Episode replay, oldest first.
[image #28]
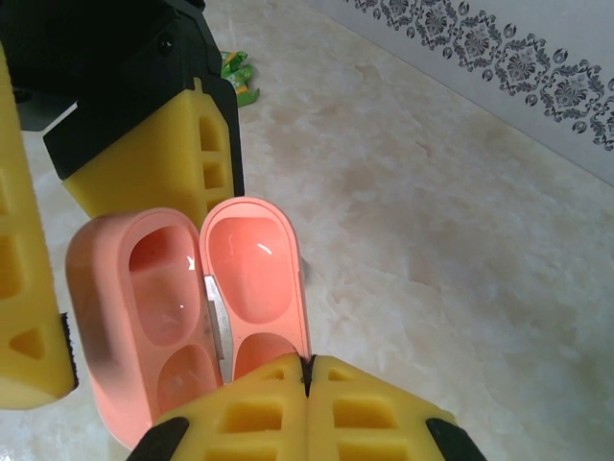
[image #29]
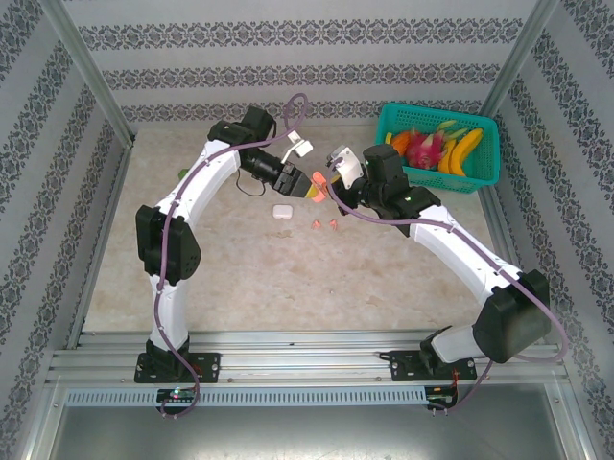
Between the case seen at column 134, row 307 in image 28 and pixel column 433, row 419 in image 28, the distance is 5.7 centimetres.
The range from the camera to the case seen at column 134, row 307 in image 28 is 7.2 centimetres.
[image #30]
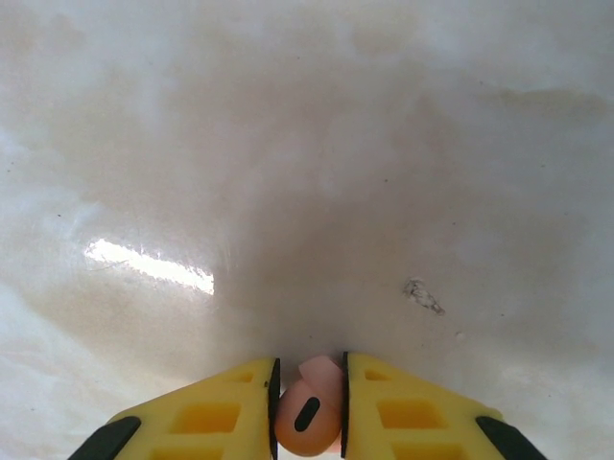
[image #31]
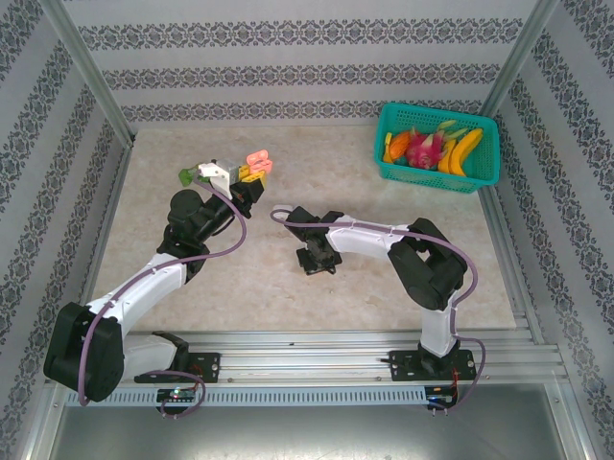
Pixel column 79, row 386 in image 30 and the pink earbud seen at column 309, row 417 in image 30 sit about 6.3 centimetres from each other.
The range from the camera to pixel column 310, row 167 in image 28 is 43.3 centimetres.
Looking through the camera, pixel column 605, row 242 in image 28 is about 38.9 centimetres away.
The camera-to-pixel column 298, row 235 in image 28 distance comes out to 38.6 centimetres.
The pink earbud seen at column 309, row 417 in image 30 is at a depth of 8.1 centimetres.
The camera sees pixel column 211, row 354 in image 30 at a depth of 9.4 centimetres.
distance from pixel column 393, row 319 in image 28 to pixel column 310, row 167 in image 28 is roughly 19.3 centimetres
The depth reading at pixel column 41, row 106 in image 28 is 11.3 centimetres.
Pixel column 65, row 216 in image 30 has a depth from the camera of 8.4 centimetres.
